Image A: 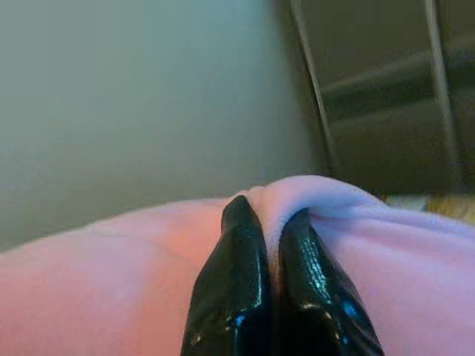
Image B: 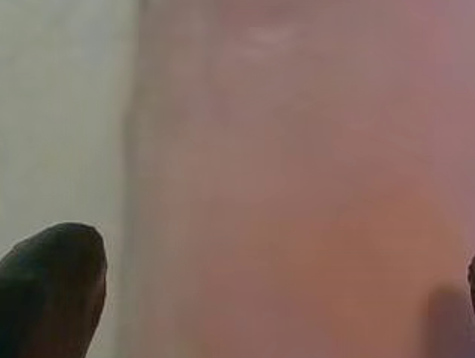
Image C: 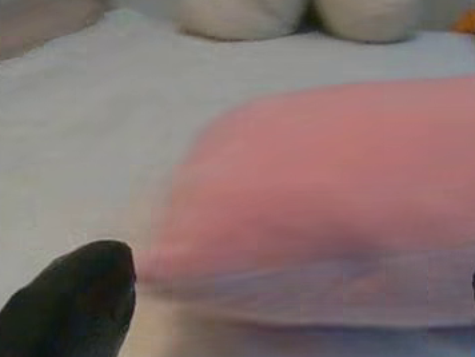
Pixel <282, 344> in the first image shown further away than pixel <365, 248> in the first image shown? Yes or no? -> no
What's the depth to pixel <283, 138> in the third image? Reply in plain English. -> Looks like 0.322 meters.
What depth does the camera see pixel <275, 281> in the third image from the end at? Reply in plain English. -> It's about 0.069 meters away.
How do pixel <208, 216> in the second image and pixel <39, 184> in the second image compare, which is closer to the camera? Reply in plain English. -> Pixel <208, 216> in the second image is nearer the lens.
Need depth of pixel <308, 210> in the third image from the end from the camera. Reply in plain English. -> Its depth is about 0.096 meters.
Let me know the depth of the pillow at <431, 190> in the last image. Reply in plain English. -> Approximately 0.279 meters.
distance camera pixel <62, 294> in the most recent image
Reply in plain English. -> 0.079 meters or so.
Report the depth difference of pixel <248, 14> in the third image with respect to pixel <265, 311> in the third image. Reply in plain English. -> 0.761 meters behind.
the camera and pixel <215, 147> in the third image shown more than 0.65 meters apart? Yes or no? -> no
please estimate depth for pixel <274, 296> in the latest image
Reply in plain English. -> About 0.287 meters.
